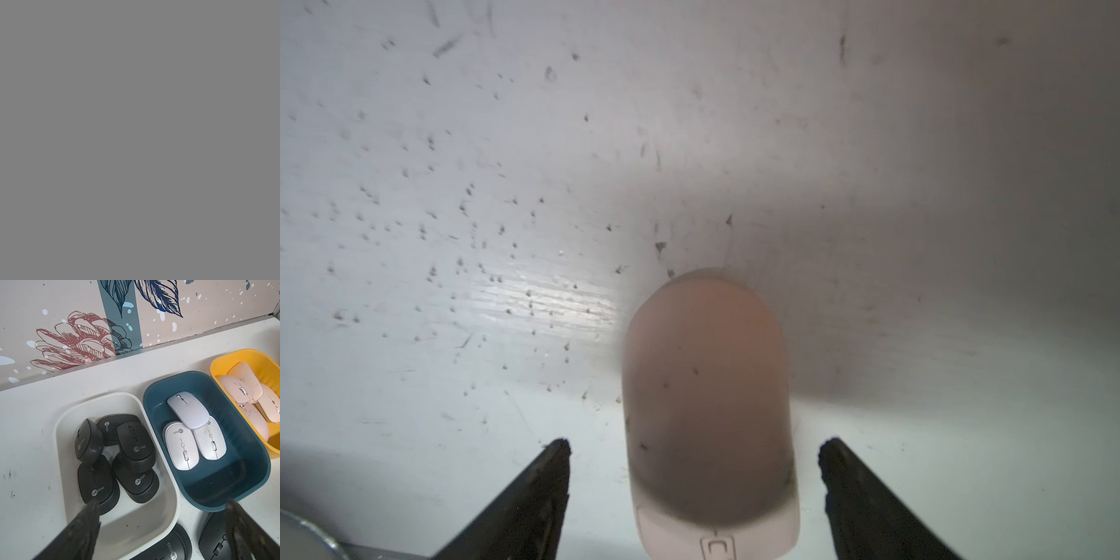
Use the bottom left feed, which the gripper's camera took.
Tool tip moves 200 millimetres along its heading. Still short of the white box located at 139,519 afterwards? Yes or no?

no

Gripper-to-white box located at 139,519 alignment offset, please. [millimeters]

left 36 millimetres, down 179 millimetres

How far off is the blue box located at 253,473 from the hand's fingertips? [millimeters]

roughly 257 millimetres

